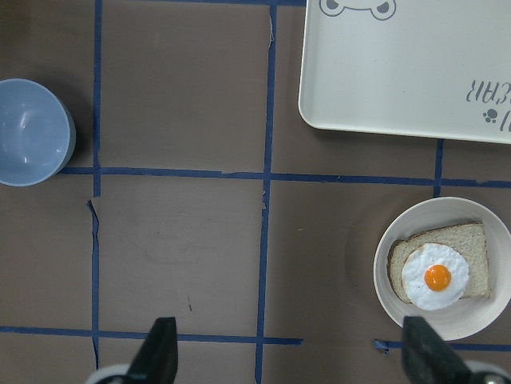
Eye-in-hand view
**The fried egg must be brought in line with the gripper. Does it move left or right in the image?**
left

**answer left or right: which way must the bread move to be horizontally centred in the image?**
left

**Does pushing the gripper 800 millimetres ahead make its fingertips overshoot the bread? Reply YES or NO.**
YES

